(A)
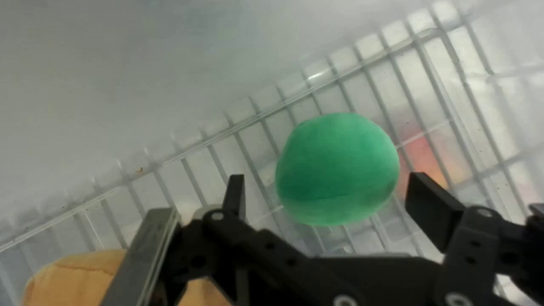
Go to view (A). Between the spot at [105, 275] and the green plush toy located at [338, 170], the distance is 126mm.
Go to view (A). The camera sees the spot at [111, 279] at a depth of 154mm.
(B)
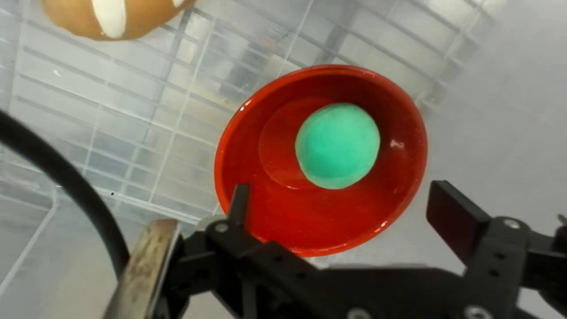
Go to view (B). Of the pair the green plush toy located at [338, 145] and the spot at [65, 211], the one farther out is the spot at [65, 211].
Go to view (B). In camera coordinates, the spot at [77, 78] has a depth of 247mm.
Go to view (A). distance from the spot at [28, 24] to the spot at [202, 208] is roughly 144mm
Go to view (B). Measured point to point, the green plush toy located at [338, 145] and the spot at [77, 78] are 205mm apart.
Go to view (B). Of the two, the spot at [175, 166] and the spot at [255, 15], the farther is the spot at [175, 166].
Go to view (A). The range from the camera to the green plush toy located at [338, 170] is 149mm.
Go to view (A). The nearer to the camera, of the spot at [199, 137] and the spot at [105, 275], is the spot at [105, 275].
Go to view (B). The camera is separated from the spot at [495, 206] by 353mm.
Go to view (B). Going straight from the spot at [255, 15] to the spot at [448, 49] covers 160mm.
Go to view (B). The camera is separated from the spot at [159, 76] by 253mm.
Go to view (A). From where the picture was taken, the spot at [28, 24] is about 174mm away.
